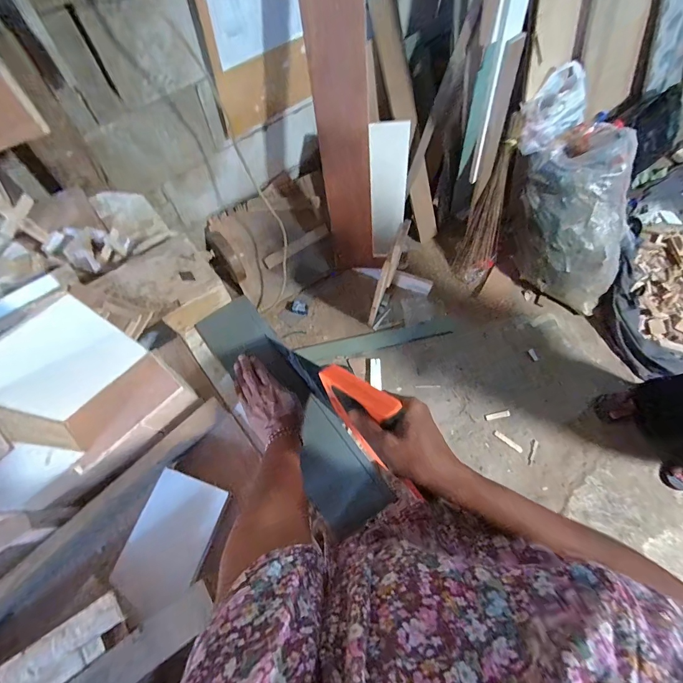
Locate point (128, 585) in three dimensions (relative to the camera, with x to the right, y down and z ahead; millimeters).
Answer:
(-239, 273, 396)

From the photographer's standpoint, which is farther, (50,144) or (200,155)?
(200,155)

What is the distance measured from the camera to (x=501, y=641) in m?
0.197

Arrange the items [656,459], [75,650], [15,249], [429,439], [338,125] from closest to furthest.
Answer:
[429,439], [75,650], [15,249], [338,125], [656,459]

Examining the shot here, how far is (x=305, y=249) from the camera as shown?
1436 millimetres

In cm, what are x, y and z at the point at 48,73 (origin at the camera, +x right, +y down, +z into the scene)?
(-54.3, -49.7, 65.6)

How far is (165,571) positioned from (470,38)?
5.488 feet

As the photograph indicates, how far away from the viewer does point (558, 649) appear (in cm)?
17.5

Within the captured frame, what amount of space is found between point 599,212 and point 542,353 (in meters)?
0.544

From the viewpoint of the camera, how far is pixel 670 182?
183.1cm

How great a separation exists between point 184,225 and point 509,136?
1228 mm

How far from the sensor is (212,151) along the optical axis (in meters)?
1.106

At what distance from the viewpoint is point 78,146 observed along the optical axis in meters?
0.770

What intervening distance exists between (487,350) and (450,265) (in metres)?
0.437

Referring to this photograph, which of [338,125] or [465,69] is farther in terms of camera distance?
[465,69]

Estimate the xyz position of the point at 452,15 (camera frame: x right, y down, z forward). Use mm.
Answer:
(415, -1223, 1327)

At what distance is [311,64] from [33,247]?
2.544ft

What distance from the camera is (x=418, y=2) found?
1301mm

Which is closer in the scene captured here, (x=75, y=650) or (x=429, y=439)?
(x=429, y=439)

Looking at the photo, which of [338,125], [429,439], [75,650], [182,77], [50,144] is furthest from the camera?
[338,125]

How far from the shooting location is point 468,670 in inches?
7.02

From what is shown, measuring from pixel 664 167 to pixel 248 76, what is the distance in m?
2.246

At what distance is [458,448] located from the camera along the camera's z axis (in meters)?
1.273
